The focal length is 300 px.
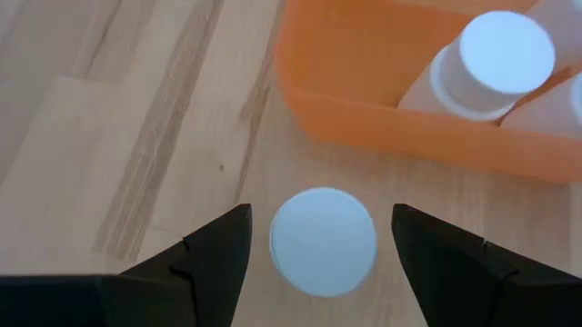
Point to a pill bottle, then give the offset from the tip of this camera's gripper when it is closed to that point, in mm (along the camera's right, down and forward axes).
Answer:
(324, 241), offset (1, 8, -8)

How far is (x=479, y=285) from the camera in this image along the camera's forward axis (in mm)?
62

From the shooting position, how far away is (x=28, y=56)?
0.198 metres

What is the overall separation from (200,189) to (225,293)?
0.347ft

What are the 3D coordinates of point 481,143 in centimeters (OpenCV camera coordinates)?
(8.7, -1.0, 13.4)

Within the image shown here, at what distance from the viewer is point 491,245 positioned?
0.071 m

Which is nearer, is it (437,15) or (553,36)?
(553,36)

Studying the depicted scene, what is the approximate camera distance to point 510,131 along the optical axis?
11.7 centimetres

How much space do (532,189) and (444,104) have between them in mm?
100

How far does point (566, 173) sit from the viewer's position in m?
0.154

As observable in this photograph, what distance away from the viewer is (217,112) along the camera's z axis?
186 mm

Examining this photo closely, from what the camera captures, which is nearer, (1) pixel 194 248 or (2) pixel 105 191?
(1) pixel 194 248

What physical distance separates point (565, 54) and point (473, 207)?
9.9 centimetres

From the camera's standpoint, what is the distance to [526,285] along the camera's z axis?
0.171ft

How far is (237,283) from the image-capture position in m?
0.089

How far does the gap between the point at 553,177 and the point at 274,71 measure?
17.5 cm

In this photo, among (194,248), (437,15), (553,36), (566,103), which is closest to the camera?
(194,248)

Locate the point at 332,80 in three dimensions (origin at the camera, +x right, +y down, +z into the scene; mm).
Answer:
(26, -55, 191)
